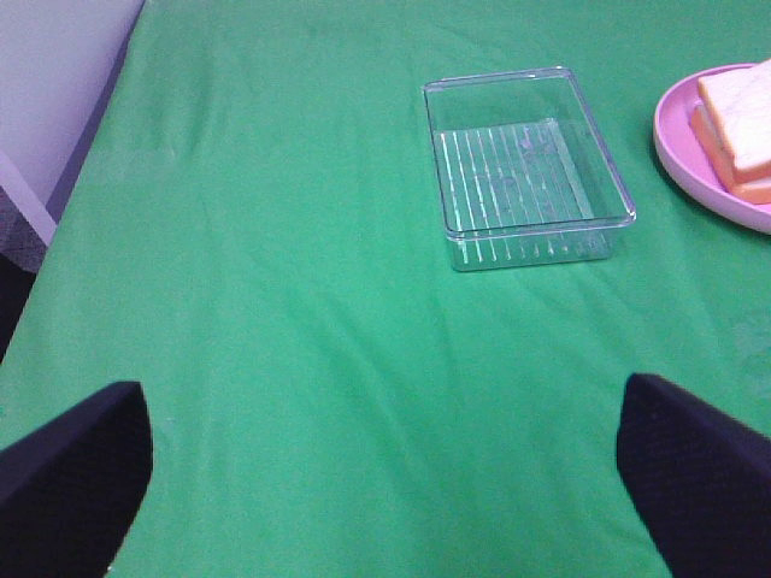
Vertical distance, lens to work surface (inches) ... 14.0
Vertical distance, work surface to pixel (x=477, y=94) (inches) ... 1.0
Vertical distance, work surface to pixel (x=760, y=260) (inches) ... 0.0
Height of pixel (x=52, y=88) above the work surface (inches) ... 1.5
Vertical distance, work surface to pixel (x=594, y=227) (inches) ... 1.4
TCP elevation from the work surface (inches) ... 9.6
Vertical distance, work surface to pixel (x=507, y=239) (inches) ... 0.9
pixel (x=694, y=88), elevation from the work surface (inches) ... 0.9
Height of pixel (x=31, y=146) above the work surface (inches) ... 0.8
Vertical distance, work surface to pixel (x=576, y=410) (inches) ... 0.0
